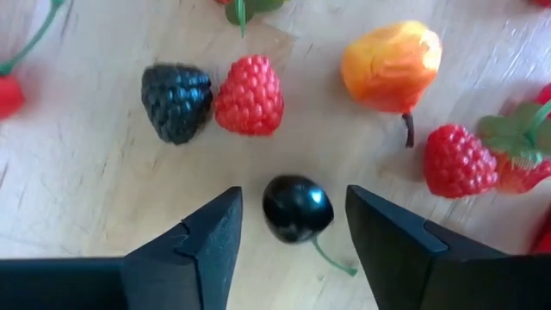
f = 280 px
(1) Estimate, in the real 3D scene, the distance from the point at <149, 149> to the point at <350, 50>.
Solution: I'd say 8.2 centimeters.
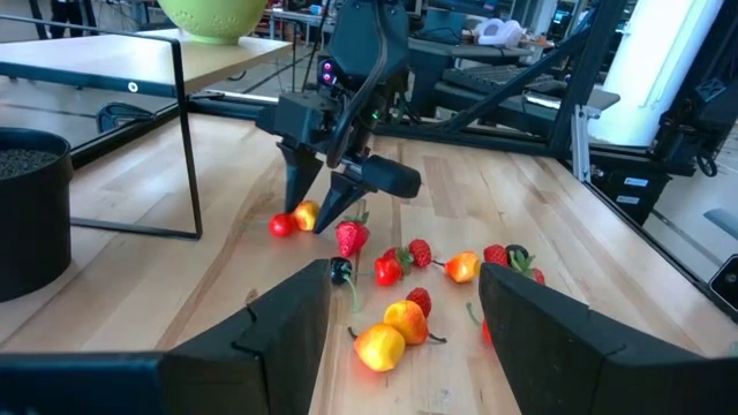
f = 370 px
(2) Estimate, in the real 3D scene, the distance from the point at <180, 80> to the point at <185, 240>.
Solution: I'd say 15.7 centimeters.
